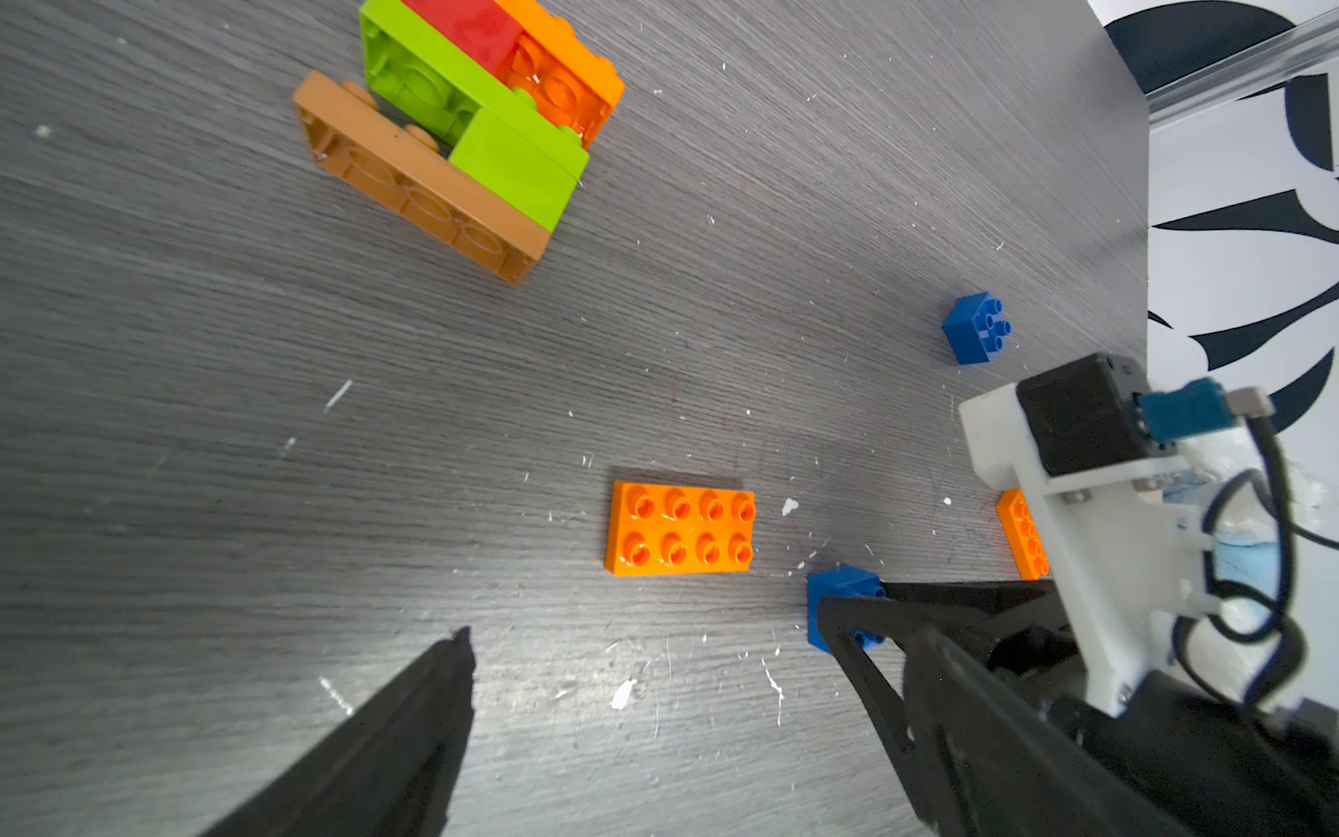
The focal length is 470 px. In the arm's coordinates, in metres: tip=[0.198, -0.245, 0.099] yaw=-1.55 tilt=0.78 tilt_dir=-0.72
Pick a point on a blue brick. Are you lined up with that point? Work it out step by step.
Blue brick: pixel (978, 326)
Spot straight below the gripper: (545, 574)
Offset right in the image ≈ 0.265 m
Offset up in the image ≈ 0.111 m
Image right, in the arm's axes = (cos(yaw), sin(yaw)) = (cos(-1.55), sin(-1.55)) = (0.021, -1.000)
Image up, in the arm's axes = (-sin(yaw), cos(yaw)) = (1.000, 0.021)
Move = offset right × image right + offset up × image up = 0.265 × (0.021, -1.000) + 0.111 × (1.000, 0.021) = (0.117, -0.263) m
Target = tip + move = (0.198, -0.245) + (0.117, -0.263) = (0.315, -0.508) m
Length of the move = √(0.117² + (-0.263)²) = 0.288 m
Lined up (within 0.02 m)? 0.288 ≥ 0.02, so no
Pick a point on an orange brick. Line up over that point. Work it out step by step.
Orange brick: pixel (681, 530)
Spot straight below the gripper: (545, 574)
Offset right in the image ≈ 0.049 m
Offset up in the image ≈ 0.011 m
Image right, in the arm's axes = (cos(yaw), sin(yaw)) = (cos(-1.55), sin(-1.55)) = (0.021, -1.000)
Image up, in the arm's axes = (-sin(yaw), cos(yaw)) = (1.000, 0.021)
Move = offset right × image right + offset up × image up = 0.049 × (0.021, -1.000) + 0.011 × (1.000, 0.021) = (0.012, -0.049) m
Target = tip + move = (0.198, -0.245) + (0.012, -0.049) = (0.210, -0.294) m
Length of the move = √(0.012² + (-0.049)²) = 0.050 m
Lined up already (within 0.02 m)? 0.050 ≥ 0.02, so no
